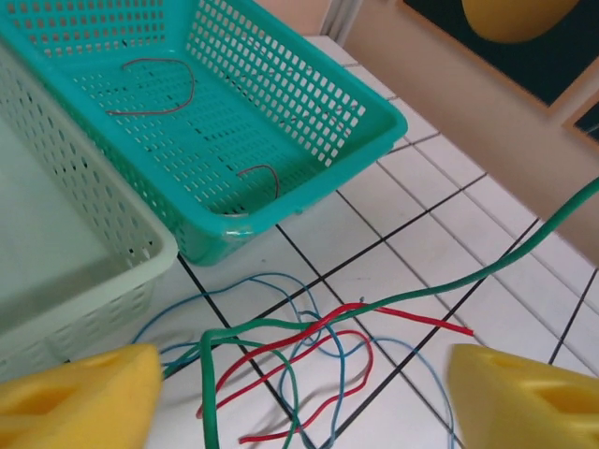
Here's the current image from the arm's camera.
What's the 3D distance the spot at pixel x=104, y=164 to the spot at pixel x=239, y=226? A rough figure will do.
10 cm
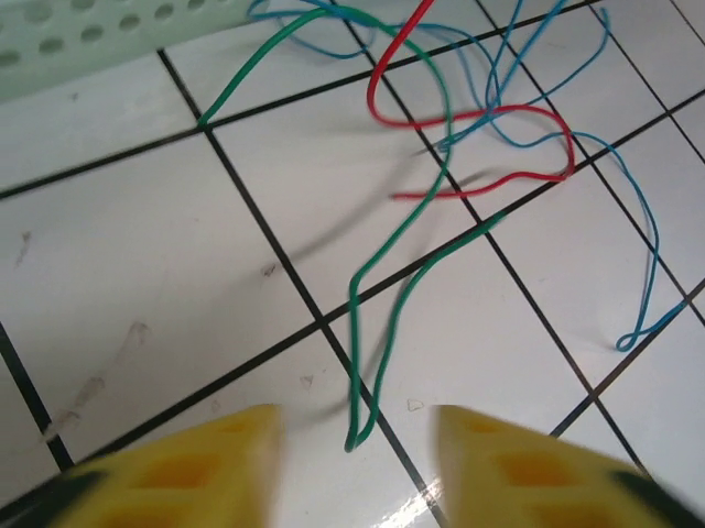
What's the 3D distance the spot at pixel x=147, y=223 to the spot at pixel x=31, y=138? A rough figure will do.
5 cm
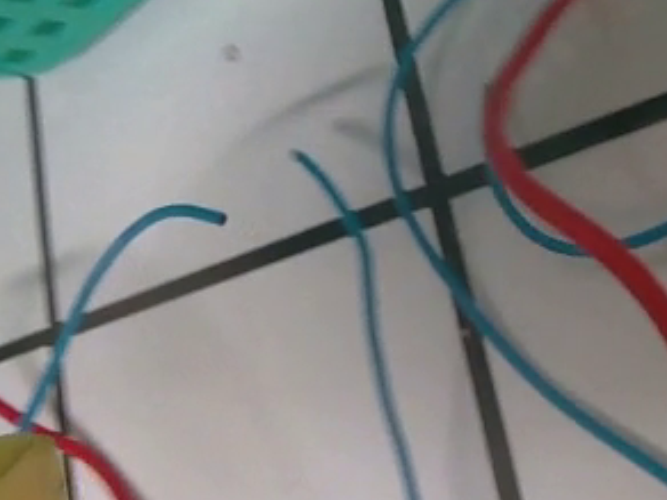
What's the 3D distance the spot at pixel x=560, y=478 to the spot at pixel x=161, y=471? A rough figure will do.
8 cm
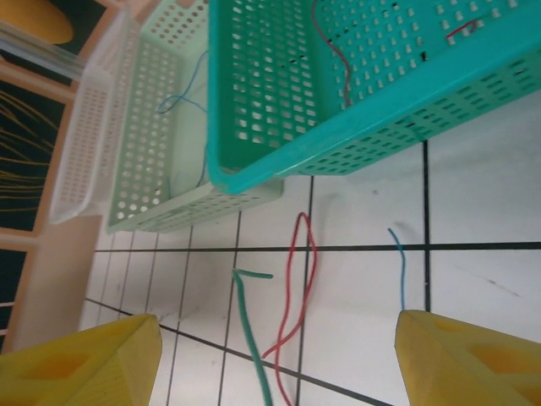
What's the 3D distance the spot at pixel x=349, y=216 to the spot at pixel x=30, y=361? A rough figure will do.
22 cm
